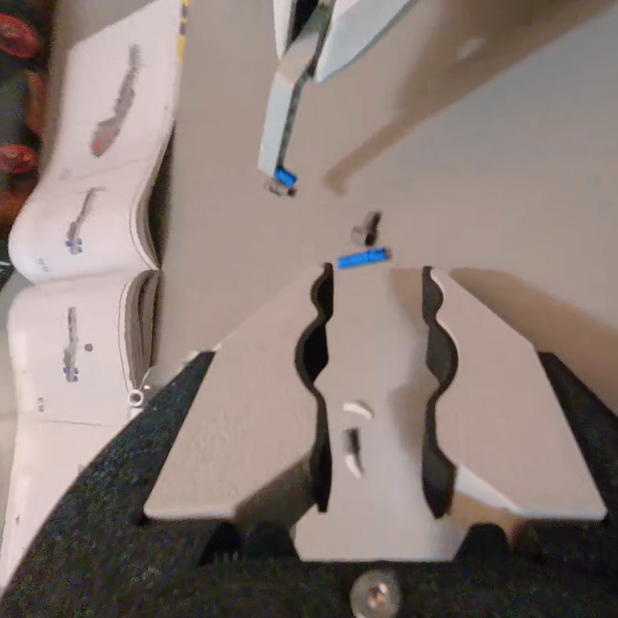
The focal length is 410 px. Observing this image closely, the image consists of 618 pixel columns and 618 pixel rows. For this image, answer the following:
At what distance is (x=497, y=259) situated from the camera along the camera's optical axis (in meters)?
0.15

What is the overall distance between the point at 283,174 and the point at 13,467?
11.22 inches

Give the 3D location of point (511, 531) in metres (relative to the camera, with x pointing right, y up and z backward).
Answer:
(0.031, -0.034, -0.058)

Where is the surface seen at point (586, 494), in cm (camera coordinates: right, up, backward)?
(4.4, -2.9, -5.8)

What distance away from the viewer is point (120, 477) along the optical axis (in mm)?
74

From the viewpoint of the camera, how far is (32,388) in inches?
12.07

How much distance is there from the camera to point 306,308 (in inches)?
4.39

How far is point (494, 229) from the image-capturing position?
151mm

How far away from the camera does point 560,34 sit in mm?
147

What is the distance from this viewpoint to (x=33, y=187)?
1.181 ft

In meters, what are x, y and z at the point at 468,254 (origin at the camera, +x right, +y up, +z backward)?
(0.065, 0.022, -0.156)

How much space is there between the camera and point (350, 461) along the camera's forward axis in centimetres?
17.0

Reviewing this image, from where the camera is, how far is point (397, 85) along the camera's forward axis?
187mm

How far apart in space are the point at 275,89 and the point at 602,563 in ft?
0.51
